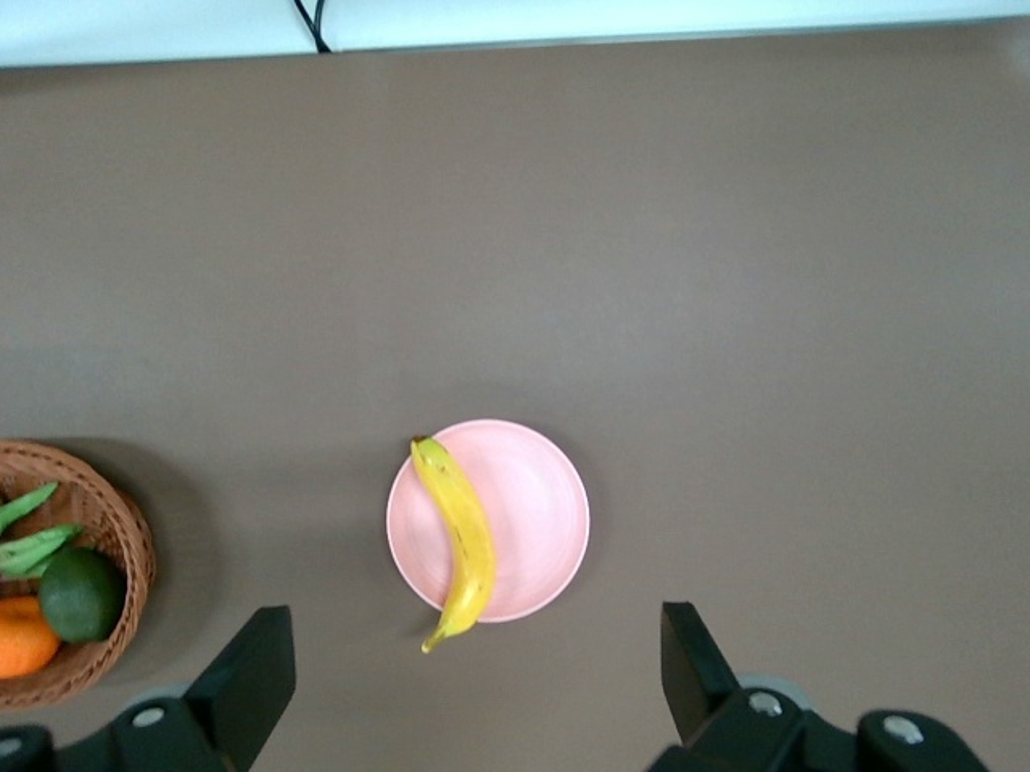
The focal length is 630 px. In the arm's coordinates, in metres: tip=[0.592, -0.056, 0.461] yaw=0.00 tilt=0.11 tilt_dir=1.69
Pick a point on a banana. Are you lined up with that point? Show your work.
Banana: at (473, 558)
Spot straight below the gripper: (510, 446)
Error right in the image: about -0.036 m
Error up in the image: about -0.103 m
Image right, in the arm's axes = (cos(yaw), sin(yaw)) = (cos(0.00), sin(0.00)) = (1.000, 0.000)
Image up, in the arm's axes = (-sin(yaw), cos(yaw)) = (0.000, 1.000)
Move = error right * image right + error up * image up = -0.036 * (1.000, 0.000) + (-0.103) * (0.000, 1.000) = (-0.036, -0.103) m
New position = tip + move = (0.592, -0.056) + (-0.036, -0.103) = (0.556, -0.159) m
Distance to move = sqrt((-0.036)^2 + (-0.103)^2) = 0.109 m
Lined up (within 0.02 m)? 0.109 >= 0.02, so no
